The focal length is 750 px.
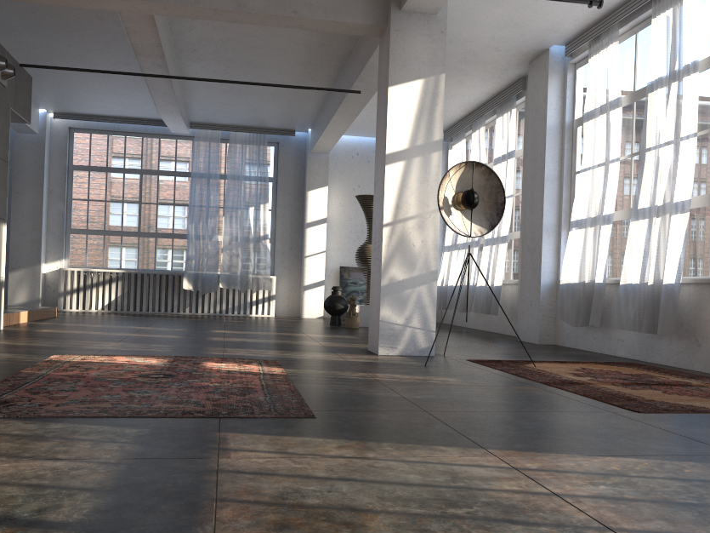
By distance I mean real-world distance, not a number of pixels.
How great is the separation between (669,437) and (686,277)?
430cm

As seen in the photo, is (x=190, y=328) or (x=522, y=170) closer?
(x=190, y=328)

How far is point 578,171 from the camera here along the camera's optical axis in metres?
9.84

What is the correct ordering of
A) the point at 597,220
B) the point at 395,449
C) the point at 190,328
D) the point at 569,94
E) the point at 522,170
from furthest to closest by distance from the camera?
the point at 522,170 > the point at 190,328 > the point at 569,94 > the point at 597,220 > the point at 395,449

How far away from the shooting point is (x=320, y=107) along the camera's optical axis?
1400 cm

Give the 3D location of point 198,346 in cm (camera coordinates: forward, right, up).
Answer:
(785, -163, -83)

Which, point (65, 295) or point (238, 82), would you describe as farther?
point (65, 295)

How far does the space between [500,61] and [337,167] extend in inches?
248

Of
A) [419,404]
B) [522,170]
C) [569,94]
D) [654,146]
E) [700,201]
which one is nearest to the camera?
[419,404]

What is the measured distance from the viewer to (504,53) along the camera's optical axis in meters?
10.4

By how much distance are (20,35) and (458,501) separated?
407 inches

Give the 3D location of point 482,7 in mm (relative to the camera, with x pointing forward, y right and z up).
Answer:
(8800, 1478, 3001)

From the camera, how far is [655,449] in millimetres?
3237

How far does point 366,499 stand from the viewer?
2328mm

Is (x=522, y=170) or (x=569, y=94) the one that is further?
(x=522, y=170)

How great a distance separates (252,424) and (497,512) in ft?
5.23

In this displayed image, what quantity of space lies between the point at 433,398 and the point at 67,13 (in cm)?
759

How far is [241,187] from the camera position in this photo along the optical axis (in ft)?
52.5

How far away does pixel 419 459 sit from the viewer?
9.55 ft

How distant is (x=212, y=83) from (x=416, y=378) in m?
8.52

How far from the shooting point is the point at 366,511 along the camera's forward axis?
7.23ft

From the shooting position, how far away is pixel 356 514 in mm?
2167

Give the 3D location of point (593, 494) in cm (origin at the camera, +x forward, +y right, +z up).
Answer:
(247, 80, -76)
